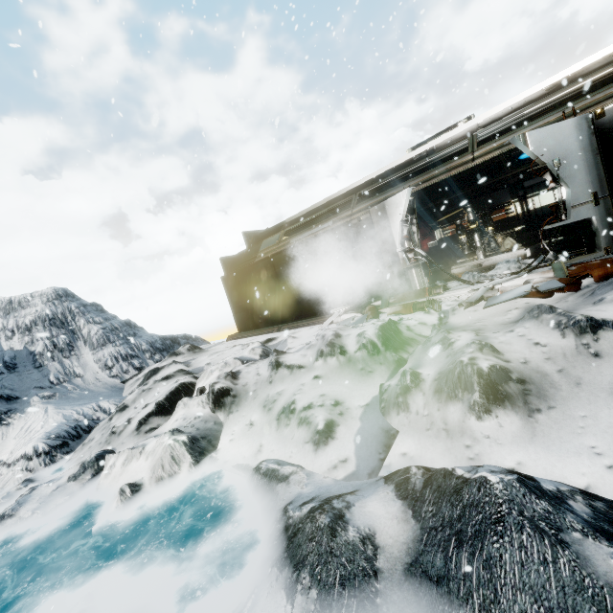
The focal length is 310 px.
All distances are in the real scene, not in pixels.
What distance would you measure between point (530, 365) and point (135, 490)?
19.1 ft

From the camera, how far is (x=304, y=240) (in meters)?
10.7

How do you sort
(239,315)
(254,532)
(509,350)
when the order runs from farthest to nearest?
(239,315) > (509,350) > (254,532)

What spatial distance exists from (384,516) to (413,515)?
0.25 metres

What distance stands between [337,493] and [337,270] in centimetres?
758

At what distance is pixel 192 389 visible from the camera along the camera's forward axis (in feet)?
24.8

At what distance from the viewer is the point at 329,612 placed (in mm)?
2273

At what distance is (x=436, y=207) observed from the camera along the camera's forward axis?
1456 centimetres

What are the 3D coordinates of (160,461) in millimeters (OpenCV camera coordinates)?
(-2387, 2527, 5008)

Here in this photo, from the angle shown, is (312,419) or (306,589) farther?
(312,419)

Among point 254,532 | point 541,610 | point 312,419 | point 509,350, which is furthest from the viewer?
point 312,419

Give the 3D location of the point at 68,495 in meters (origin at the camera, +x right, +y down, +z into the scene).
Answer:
(-4.27, 3.39, 5.49)

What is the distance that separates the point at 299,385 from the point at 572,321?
4.03 metres

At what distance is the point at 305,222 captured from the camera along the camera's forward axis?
12523 millimetres

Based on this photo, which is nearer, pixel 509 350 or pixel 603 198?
pixel 509 350

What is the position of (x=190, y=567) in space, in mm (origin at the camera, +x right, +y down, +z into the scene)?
(-1284, 2879, 3381)

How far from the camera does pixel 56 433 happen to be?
26.2ft

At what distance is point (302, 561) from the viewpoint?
2.62 meters

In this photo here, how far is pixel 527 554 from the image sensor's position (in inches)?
75.9

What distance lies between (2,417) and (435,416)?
1217cm

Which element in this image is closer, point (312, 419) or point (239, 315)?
point (312, 419)

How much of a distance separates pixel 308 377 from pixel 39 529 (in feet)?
16.1

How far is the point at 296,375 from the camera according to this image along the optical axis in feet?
19.4
